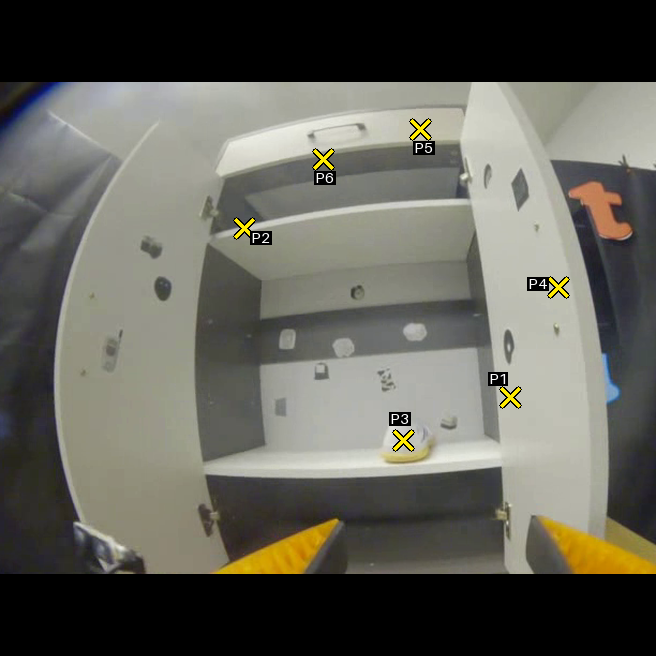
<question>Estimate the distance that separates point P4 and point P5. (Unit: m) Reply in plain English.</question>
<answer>The 3D distance between point P4 and point P5 comes to 0.537m.</answer>
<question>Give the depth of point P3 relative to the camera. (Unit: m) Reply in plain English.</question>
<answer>The distance between the lens and point P3 is 0.438m.</answer>
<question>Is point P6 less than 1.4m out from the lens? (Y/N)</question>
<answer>Y.</answer>
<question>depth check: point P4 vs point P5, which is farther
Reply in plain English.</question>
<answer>Of point P4 and point P5, the one farther from the camera is point P5.</answer>
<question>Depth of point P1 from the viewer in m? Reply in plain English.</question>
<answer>Point P1 lies at roughly 0.338m from the camera.</answer>
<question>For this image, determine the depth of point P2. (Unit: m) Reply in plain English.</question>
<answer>The distance from the camera to point P2 is 0.635m.</answer>
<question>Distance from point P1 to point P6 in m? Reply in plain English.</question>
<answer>The straight-line distance between point P6 and point P1 is 0.605m.</answer>
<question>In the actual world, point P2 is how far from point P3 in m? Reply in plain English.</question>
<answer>The estimated distance from point P3 to point P2 is 0.518m.</answer>
